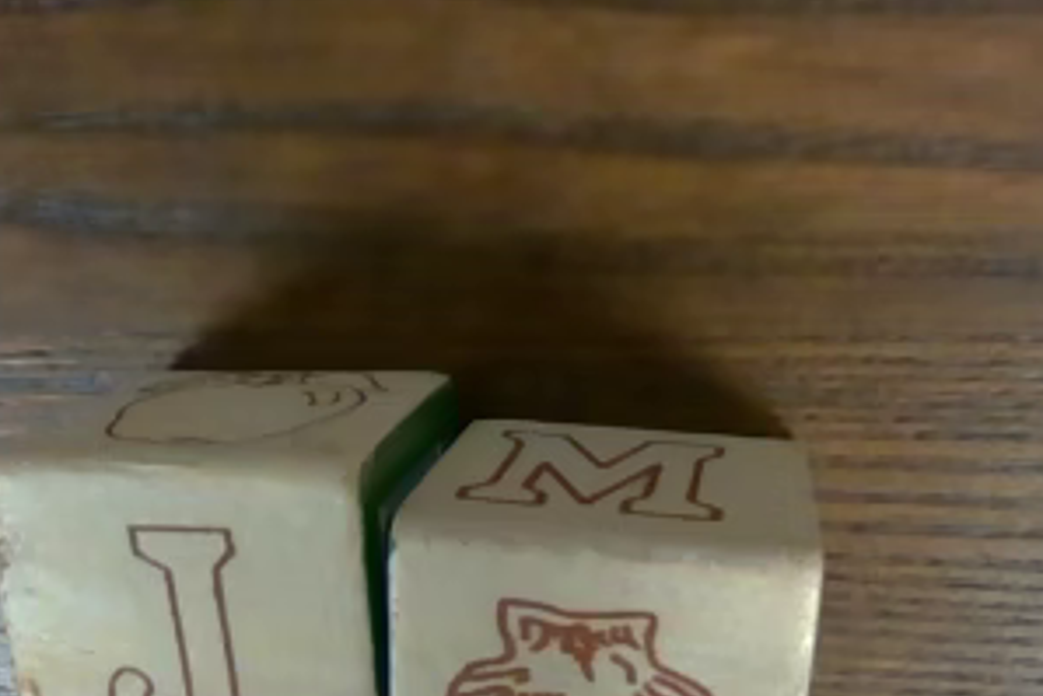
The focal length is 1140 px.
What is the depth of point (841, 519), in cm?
10.6
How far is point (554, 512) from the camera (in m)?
0.08
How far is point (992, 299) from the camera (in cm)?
9.7
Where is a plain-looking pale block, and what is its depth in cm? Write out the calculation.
Pixel: (607, 550)
Endpoints: (394, 638), (805, 676)
Span in the image = sqrt((805 - 394)^2 + (676 - 638)^2) = 413 px
Actual span: about 2.9 cm
Depth = focal length * actual span / span in the image = 1140 * 2.9 / 413 = 8.0 cm
